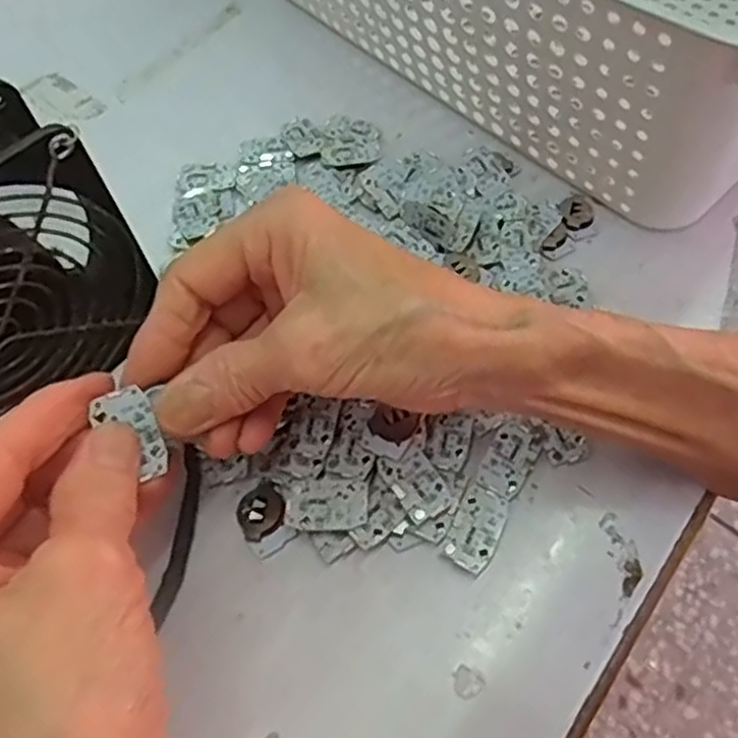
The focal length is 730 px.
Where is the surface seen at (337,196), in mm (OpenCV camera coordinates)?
(-15, -86, 356)

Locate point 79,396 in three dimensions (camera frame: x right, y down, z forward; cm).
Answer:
(-8.8, 0.7, 23.7)

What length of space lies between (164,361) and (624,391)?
152 millimetres

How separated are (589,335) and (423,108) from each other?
0.214 metres

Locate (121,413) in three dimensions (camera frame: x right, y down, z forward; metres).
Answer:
(-0.077, 0.013, 0.242)

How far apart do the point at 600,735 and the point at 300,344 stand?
0.925 meters

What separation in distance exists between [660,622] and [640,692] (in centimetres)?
8.9

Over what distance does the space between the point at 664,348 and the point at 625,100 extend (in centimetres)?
11.0

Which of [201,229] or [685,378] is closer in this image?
[685,378]

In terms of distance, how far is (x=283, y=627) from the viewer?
272 mm

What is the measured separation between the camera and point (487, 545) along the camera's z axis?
274 mm

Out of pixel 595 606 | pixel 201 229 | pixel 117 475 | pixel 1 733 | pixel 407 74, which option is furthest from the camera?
pixel 407 74

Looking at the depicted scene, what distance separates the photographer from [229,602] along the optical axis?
27.7 centimetres

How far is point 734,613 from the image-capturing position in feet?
3.256

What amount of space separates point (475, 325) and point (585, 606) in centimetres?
11.6

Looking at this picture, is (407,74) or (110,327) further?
(407,74)

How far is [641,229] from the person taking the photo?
0.337 meters

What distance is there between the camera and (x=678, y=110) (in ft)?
0.871

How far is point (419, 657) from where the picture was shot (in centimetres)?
26.4

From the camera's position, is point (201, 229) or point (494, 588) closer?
point (494, 588)

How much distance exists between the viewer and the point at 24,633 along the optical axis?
0.602 ft

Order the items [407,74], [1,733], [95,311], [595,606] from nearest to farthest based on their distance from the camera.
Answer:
1. [1,733]
2. [595,606]
3. [95,311]
4. [407,74]

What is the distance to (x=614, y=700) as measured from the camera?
0.965 metres
